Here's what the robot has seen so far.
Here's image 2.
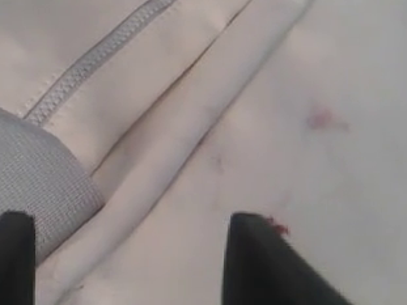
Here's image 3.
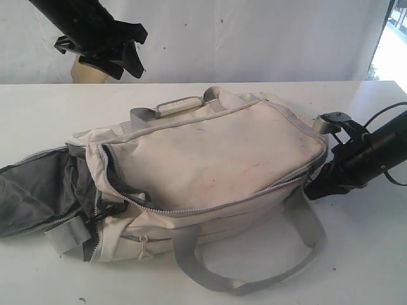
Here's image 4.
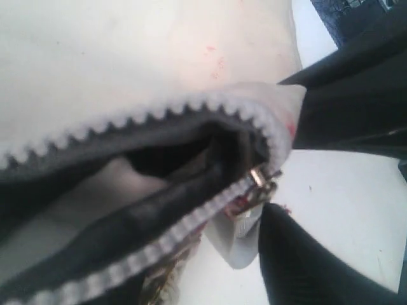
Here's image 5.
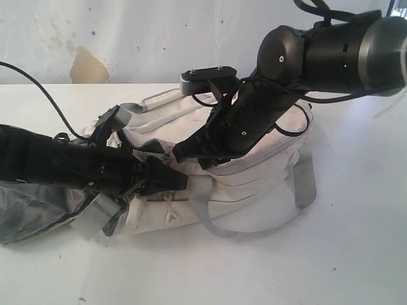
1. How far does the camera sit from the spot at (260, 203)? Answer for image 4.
11.0 centimetres.
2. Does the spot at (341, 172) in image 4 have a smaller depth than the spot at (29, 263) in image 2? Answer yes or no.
No.
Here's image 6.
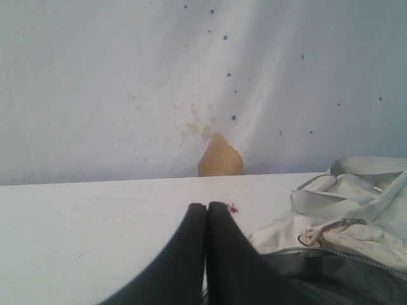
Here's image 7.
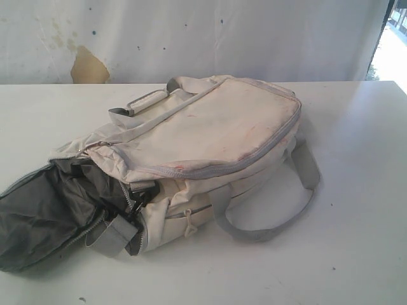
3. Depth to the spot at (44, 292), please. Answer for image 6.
43.3 centimetres.
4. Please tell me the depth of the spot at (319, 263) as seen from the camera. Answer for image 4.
7.8 centimetres.
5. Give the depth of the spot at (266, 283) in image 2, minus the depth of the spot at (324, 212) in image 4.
-26.4 centimetres.
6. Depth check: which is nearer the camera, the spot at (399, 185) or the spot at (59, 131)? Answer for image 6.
The spot at (399, 185).
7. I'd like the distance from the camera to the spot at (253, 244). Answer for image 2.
10.6 centimetres.
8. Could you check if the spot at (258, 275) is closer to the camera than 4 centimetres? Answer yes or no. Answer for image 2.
No.
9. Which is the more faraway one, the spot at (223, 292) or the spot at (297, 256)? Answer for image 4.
The spot at (223, 292).
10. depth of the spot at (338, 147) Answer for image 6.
78.3 centimetres.
